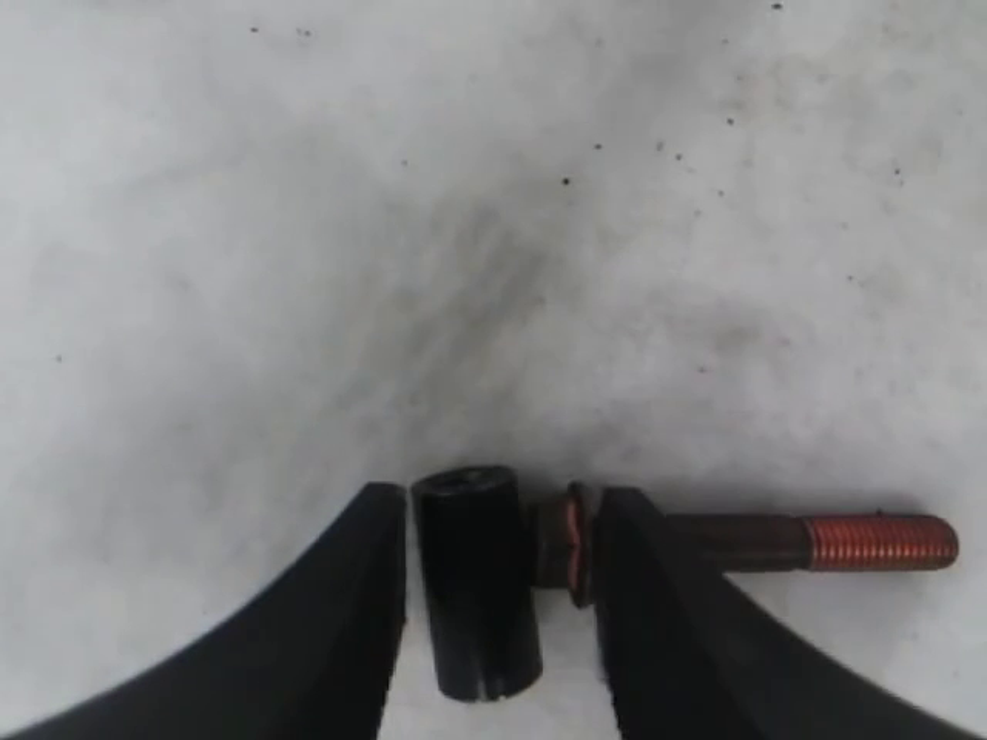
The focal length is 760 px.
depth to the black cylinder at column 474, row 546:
118 mm
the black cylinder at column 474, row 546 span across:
16 mm
